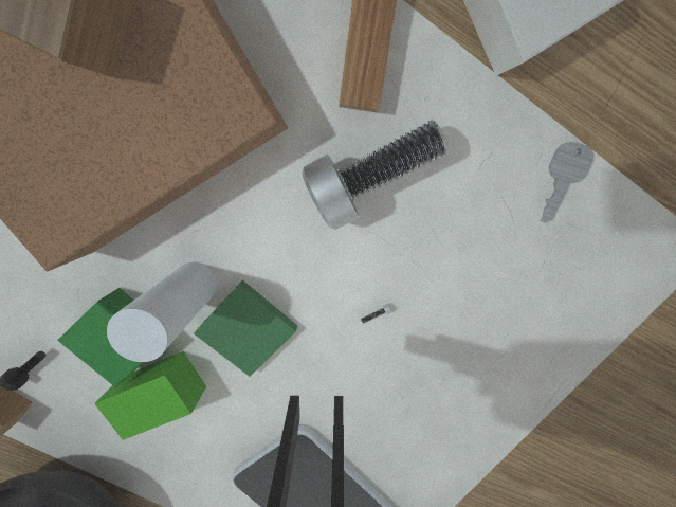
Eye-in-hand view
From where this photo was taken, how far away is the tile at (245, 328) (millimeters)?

~223mm.

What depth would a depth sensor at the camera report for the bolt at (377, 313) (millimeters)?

~223mm.

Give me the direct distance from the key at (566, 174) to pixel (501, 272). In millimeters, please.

~68mm.

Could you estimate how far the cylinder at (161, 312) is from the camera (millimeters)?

~160mm.

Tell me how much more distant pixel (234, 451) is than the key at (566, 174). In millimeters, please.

~64mm.

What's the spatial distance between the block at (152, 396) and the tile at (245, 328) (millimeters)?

~71mm.

